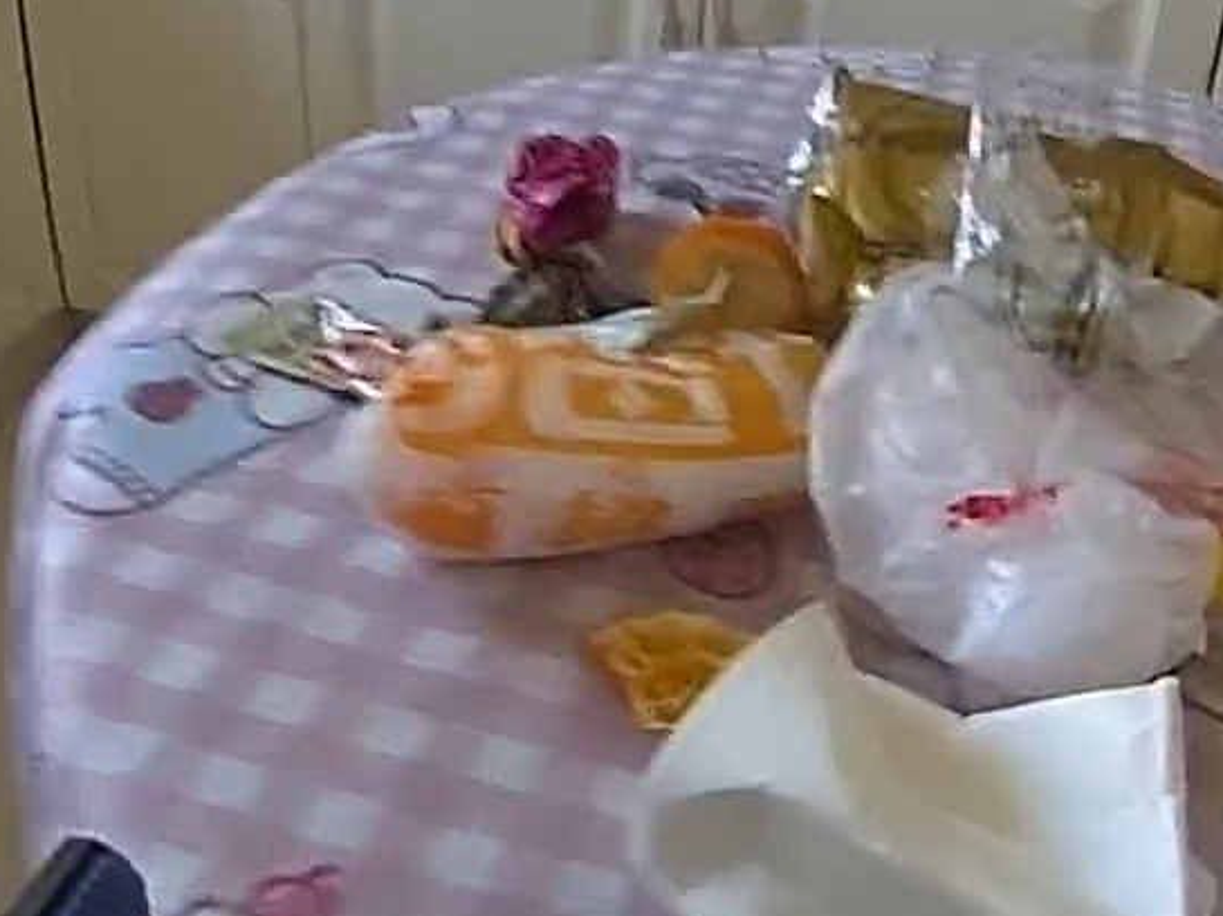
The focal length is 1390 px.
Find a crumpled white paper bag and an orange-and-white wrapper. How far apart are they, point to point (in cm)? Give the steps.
Crumpled white paper bag: pixel (948, 867), depth ≈ 19.3 cm
Orange-and-white wrapper: pixel (589, 445), depth ≈ 28.2 cm
Offset across the image ≈ 8.5 cm
Depth offset = 28.2 - 19.3 = 8.9 cm
Total distance = sqrt(offset across the image^2 + depth offset^2) = sqrt(8.5^2 + 8.9^2) = 12.3 cm
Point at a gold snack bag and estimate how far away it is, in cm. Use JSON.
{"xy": [1152, 214], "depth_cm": 35.2}
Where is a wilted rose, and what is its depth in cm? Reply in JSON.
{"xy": [559, 187], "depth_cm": 38.5}
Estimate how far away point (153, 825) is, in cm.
23.7
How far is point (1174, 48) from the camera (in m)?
0.954
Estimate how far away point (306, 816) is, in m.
0.242
